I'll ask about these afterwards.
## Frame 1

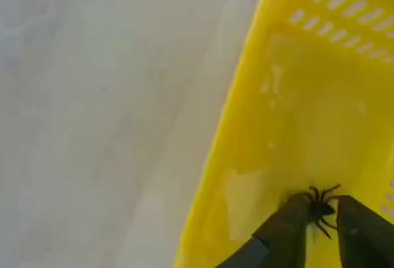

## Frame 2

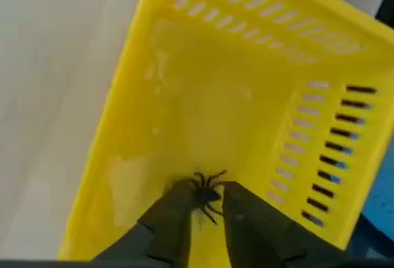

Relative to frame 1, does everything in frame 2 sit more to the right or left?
left
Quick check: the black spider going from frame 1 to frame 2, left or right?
left
